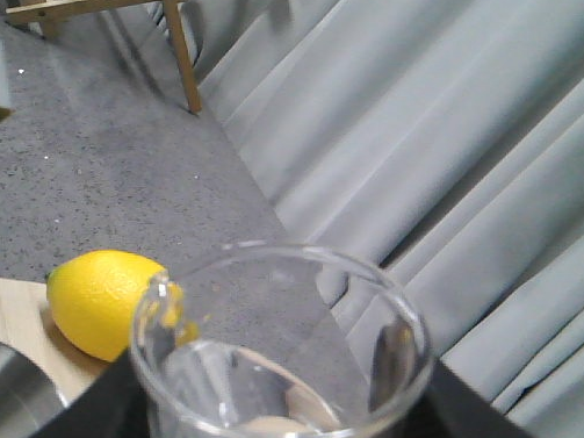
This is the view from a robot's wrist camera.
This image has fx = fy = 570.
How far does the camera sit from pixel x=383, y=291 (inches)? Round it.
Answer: Looks like 4 in.
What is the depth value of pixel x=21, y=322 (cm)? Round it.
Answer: 33 cm.
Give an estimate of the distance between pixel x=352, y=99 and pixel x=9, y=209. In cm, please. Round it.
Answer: About 47 cm apart.
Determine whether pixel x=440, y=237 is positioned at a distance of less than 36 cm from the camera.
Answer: No
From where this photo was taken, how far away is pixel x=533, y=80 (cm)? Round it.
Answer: I'd say 60 cm.
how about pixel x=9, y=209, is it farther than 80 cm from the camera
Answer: No
